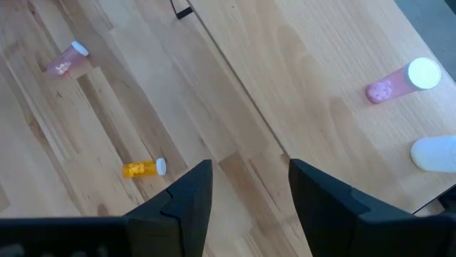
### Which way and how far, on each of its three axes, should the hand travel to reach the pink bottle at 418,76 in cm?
To get to the pink bottle at 418,76: 13.7 cm right, 3.1 cm up and 9.0 cm forward.

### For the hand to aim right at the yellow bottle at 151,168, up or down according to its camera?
Move the hand down.

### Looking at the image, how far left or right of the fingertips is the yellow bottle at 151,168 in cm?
Looks like 14.0 cm left.

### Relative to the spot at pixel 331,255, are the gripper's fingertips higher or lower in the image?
In the image, the gripper's fingertips appear higher than the spot at pixel 331,255.

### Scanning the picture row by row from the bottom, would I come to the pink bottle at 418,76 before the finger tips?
No.

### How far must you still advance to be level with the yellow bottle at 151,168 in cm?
Looks like 22.2 cm.

